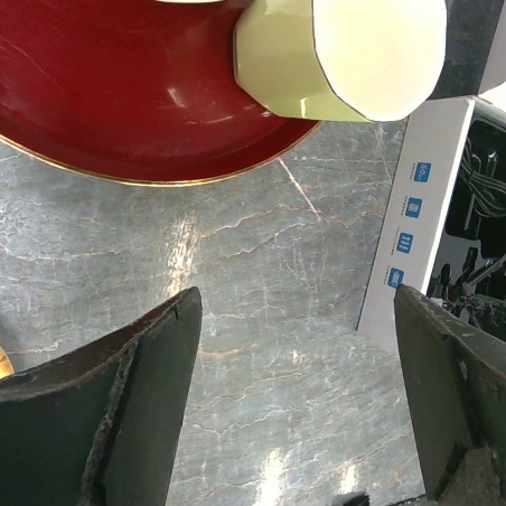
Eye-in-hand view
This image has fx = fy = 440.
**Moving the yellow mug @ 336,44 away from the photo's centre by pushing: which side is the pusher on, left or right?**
left

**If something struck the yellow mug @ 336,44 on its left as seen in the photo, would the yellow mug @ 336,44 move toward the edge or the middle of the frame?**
the edge

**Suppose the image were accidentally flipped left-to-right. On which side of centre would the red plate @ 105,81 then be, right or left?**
right

